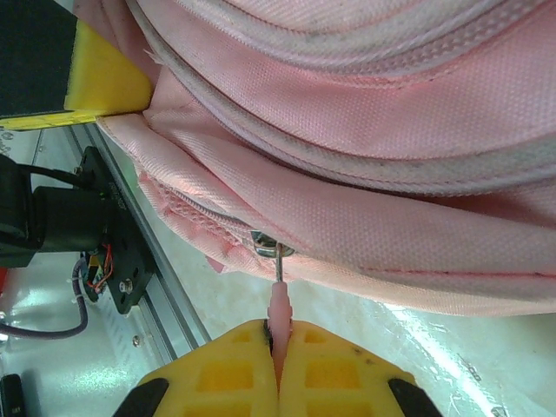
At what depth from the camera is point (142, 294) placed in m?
0.313

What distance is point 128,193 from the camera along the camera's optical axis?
1.113 ft

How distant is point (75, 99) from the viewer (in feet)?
0.441

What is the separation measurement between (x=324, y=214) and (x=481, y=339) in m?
0.093

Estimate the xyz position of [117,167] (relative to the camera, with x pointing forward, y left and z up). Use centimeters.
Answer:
(35.7, 16.8, 4.7)

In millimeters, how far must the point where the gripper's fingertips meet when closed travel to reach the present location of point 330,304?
91

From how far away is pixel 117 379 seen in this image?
337 millimetres

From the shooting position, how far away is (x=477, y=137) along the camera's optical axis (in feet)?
0.272

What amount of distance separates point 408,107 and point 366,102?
12 millimetres

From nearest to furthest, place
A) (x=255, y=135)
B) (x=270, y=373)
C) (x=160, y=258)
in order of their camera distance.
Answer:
1. (x=270, y=373)
2. (x=255, y=135)
3. (x=160, y=258)

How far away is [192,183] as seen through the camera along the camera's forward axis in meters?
0.116

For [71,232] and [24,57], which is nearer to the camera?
[24,57]

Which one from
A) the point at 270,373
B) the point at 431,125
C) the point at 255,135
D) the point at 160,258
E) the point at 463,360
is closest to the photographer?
the point at 270,373

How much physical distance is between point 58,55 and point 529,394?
8.51 inches

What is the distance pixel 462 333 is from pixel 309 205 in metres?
0.094

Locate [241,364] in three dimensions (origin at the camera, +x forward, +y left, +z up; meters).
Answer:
(0.071, 0.008, -0.032)

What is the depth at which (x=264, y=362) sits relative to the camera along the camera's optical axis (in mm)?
69

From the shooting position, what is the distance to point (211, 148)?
0.117m

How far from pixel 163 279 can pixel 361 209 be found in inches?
9.43

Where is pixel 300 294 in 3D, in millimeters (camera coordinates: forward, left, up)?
(193, -12, -47)

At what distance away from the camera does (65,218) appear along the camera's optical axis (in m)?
0.305

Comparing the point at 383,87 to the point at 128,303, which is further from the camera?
the point at 128,303

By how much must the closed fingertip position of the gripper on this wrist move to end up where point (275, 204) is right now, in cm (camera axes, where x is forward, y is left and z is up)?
(0.5, 0.1, 3.7)

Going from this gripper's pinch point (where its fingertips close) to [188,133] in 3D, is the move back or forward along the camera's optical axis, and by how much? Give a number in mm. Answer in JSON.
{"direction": "forward", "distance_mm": 35}

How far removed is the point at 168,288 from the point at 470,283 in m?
0.249

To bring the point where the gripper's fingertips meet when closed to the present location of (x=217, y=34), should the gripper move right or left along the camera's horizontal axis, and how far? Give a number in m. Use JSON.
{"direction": "left", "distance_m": 0.022}

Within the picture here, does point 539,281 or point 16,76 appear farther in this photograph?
point 16,76
